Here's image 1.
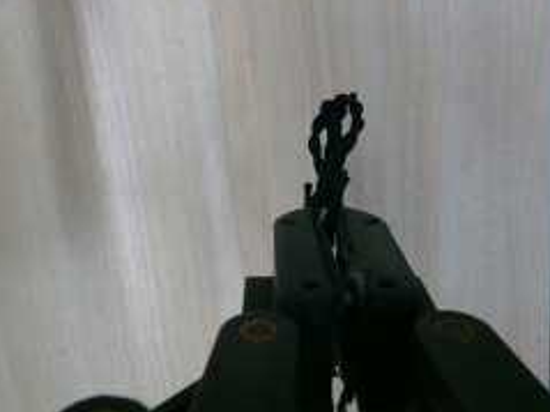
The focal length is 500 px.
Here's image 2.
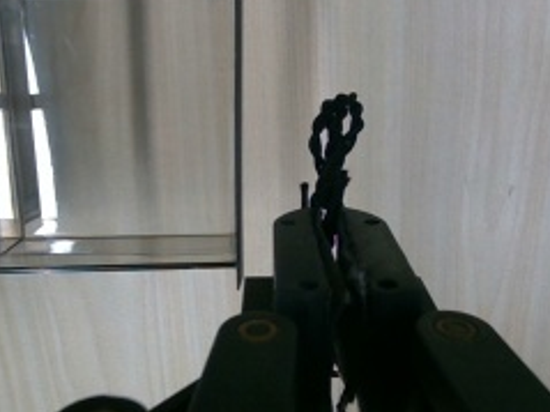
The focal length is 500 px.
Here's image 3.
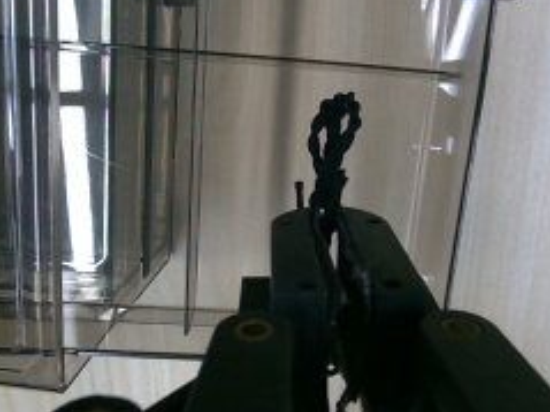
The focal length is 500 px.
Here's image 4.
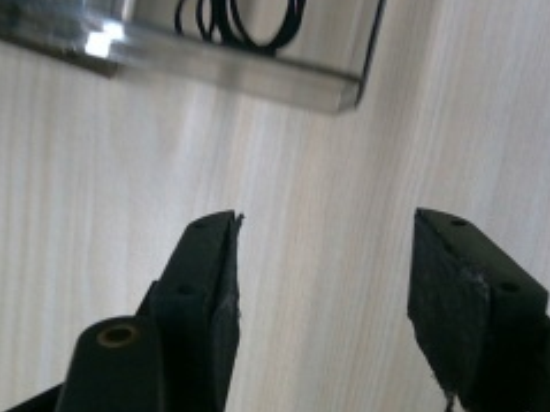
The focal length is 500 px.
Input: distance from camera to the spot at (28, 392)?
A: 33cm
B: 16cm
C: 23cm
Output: C
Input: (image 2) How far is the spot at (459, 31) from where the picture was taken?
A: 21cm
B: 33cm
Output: A
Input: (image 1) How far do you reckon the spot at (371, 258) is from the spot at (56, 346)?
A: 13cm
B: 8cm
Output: A
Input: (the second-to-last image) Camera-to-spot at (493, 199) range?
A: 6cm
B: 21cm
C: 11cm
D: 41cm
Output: B
